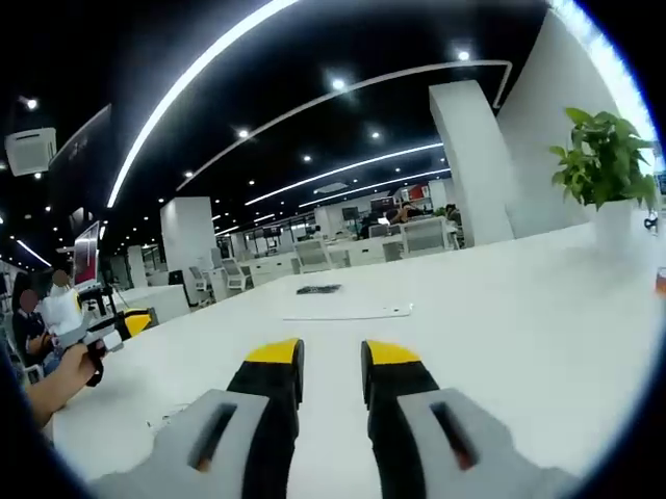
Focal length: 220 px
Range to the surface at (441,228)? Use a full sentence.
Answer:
The image puts the surface at (441,228) at a depth of 1.81 metres.
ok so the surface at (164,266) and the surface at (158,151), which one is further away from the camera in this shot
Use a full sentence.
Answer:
When the surface at (164,266) and the surface at (158,151) are compared by camera distance, the farther is the surface at (164,266).
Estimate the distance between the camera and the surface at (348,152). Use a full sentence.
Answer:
In this image, the depth of the surface at (348,152) is roughly 4.26 metres.
